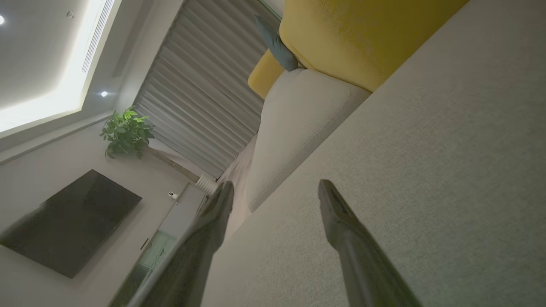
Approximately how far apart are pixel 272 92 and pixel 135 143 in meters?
2.454

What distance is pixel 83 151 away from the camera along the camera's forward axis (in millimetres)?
2827

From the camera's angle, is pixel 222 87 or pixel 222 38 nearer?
pixel 222 38

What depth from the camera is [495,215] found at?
0.143 m

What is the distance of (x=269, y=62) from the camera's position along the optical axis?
8.582ft

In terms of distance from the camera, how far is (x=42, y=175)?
7.534 ft

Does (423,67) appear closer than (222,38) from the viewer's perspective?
Yes

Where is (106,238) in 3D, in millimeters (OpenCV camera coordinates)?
(-1811, 741, 2229)

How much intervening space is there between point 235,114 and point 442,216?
3954mm

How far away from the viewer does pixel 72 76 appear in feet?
8.963

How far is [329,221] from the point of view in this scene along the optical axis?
8.6 centimetres

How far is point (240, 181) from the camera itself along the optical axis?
8.760 feet

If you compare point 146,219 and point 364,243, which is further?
point 146,219

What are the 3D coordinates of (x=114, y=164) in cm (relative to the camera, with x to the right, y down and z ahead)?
(-231.1, -8.9, 302.3)

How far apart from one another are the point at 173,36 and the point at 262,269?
4071 mm

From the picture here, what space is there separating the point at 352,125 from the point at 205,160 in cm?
424.5

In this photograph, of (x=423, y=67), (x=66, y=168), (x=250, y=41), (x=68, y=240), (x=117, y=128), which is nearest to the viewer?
(x=423, y=67)

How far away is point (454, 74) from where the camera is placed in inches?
9.78

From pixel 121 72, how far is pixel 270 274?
430.9 centimetres

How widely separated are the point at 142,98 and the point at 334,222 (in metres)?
4.554

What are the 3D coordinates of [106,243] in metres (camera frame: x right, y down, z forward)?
(-1.834, 0.807, 2.256)

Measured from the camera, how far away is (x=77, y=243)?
201.5 cm

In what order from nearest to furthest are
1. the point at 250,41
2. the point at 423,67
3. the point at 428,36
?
the point at 423,67 < the point at 428,36 < the point at 250,41
